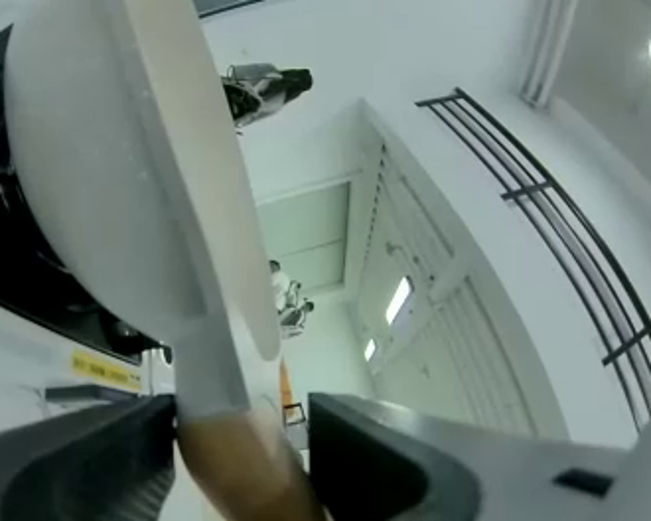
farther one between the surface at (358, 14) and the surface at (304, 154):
The surface at (304, 154).
